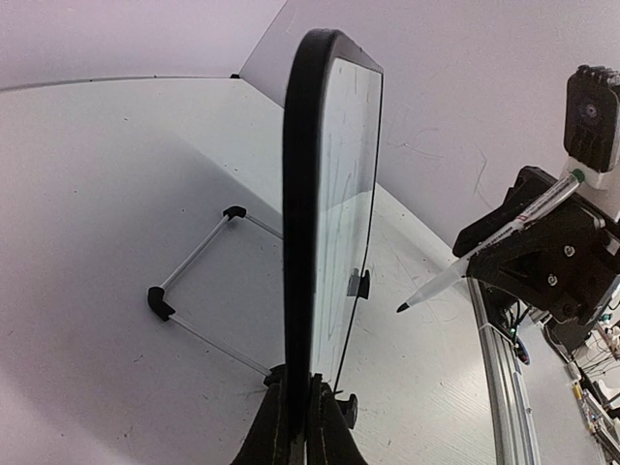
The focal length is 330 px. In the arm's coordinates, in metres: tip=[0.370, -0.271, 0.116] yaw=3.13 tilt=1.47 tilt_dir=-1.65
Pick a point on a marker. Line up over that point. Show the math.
Marker: at (563, 189)
Going straight down, the gripper lands at: (194, 464)
Gap right in the image ≈ 0.103 m
Gap up in the image ≈ 0.080 m
Image right, in the arm's axes = (cos(yaw), sin(yaw)) = (cos(3.13), sin(3.13)) = (-1.000, 0.012)
Image up, in the arm's axes = (-sin(yaw), cos(yaw)) = (-0.012, -1.000)
Move = gap right * image right + gap up * image up = 0.103 * (-1.000, 0.012) + 0.080 * (-0.012, -1.000) = (-0.104, -0.079) m
New position = tip + move = (0.370, -0.271) + (-0.104, -0.079) = (0.266, -0.350) m
Length of the move = sqrt((-0.104)^2 + (-0.079)^2) = 0.131 m
Already lined up (within 0.02 m)? 0.131 >= 0.02, so no
